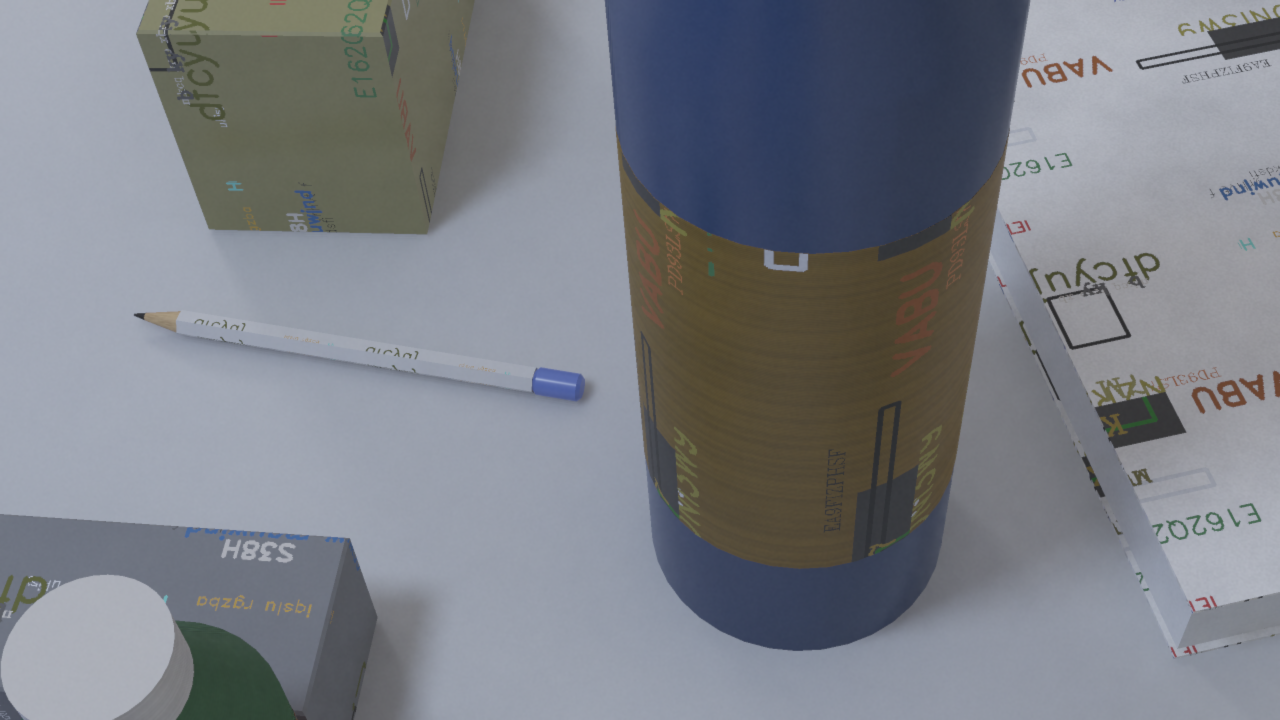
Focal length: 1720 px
range to point (698, 325) (cm) ... 33.8
lens-to-pencil near (373, 353) distance (cm) ... 48.4
point (401, 268) distance from viewpoint (cm) ... 51.3
point (43, 38) vs point (1260, 271) depth delta (cm) ... 12.1
